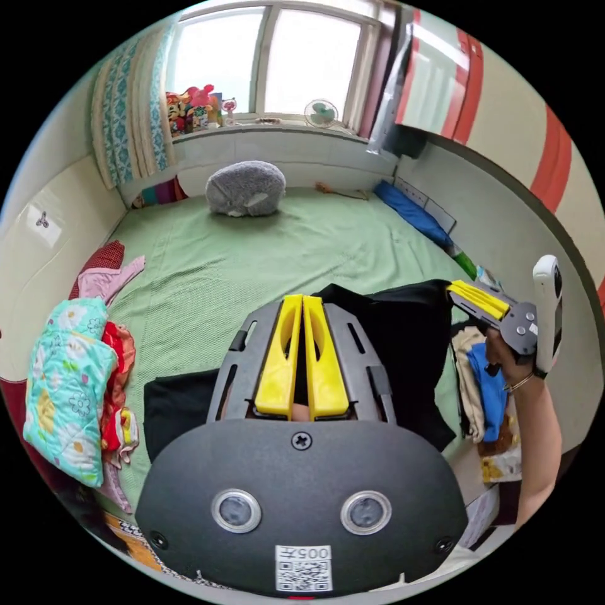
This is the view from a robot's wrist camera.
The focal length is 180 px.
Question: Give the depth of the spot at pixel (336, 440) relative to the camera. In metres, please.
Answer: Estimated at 0.049 m.

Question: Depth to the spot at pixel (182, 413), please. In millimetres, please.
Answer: Approximately 324 mm.

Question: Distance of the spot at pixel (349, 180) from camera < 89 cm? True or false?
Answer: False

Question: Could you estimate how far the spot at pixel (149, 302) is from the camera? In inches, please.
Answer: 20.1 in.

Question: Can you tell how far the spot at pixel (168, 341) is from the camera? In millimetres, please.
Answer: The depth is 453 mm.

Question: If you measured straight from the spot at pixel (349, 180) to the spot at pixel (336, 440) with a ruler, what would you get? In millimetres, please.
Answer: They're about 1638 mm apart.

